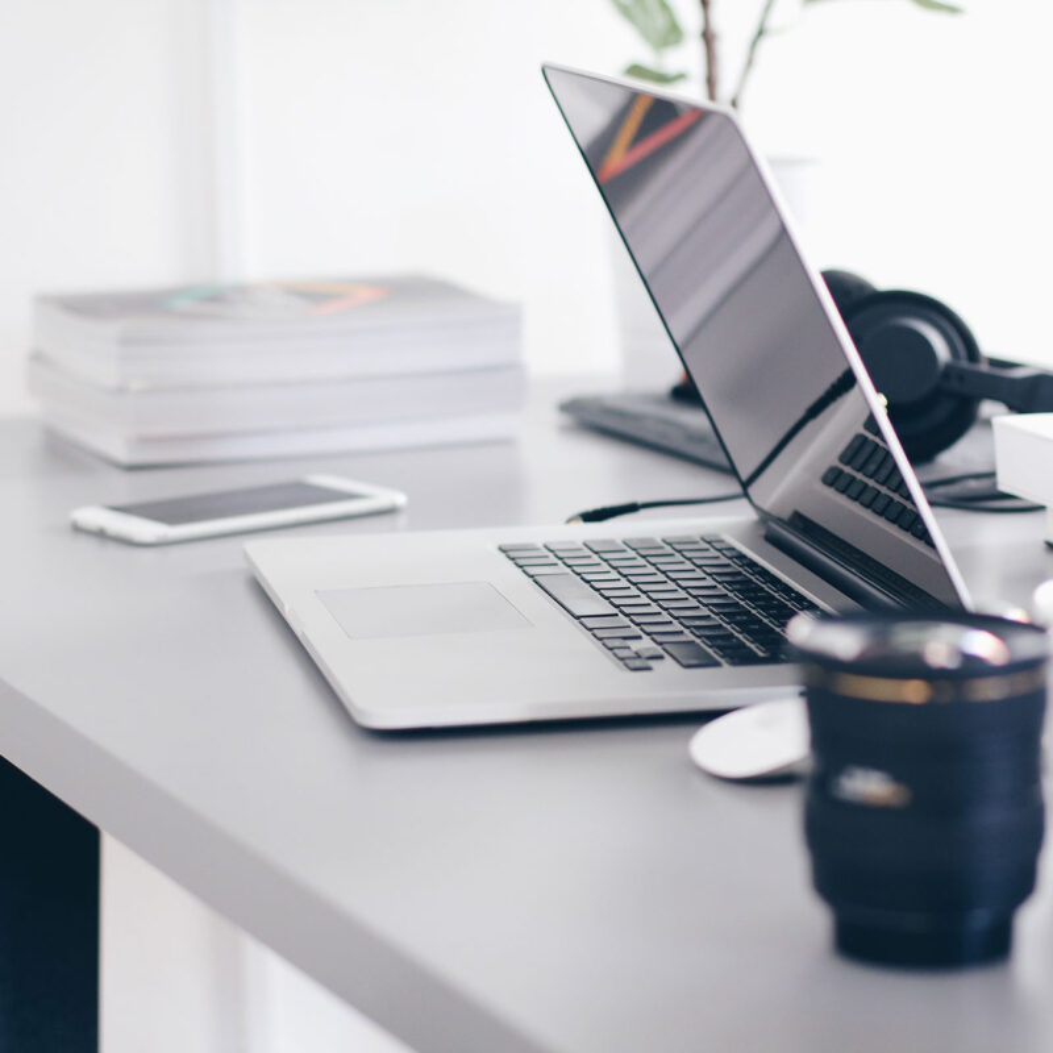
Please identify which of the black camera lens and the white book seen at (x=270, y=402) is nearest the camera.
The black camera lens
How long is the white book seen at (x=270, y=402) please?
11.6 inches
How wide should I open the fingers to get around the black camera lens?
2.8 inches
Which is nearer to us in this shot, the black cable seen at (x=645, y=504) or the silver laptop?
The silver laptop
What is the Euclidean distance between the black camera lens seen at (x=923, y=781) and the laptop keyboard seen at (x=666, y=599)?
13.1 inches
How wide is the silver laptop, so I know how far to open the claw?
11.5 inches
Let me know the depth of the laptop keyboard seen at (x=666, y=599).
42.8 inches
